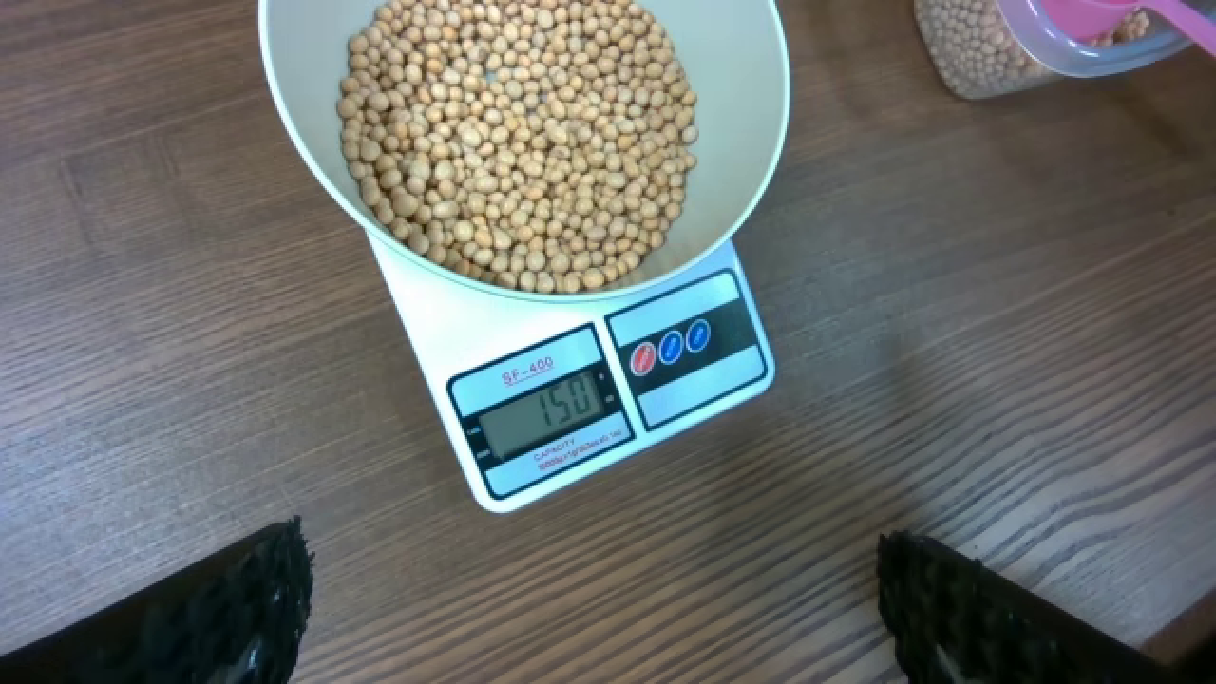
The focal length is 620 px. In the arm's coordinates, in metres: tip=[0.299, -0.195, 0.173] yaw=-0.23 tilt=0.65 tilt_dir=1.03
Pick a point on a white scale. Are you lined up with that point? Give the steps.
White scale: at (576, 380)
Going straight down, the gripper lands at: (516, 483)
Gap right in the picture ≈ 0.025 m
Gap up in the picture ≈ 0.044 m
Picture right, in the arm's axes = (cos(yaw), sin(yaw)) = (cos(-0.23), sin(-0.23)) = (0.974, -0.228)
Picture up, in the arm's axes = (-sin(yaw), cos(yaw)) = (0.228, 0.974)
Move = gap right * picture right + gap up * picture up = 0.025 * (0.974, -0.228) + 0.044 * (0.228, 0.974) = (0.034, 0.037) m
Target = tip + move = (0.299, -0.195) + (0.034, 0.037) = (0.333, -0.158) m
Distance to move = sqrt(0.034^2 + 0.037^2) = 0.050 m
Lined up (within 0.02 m)? 0.050 >= 0.02, so no
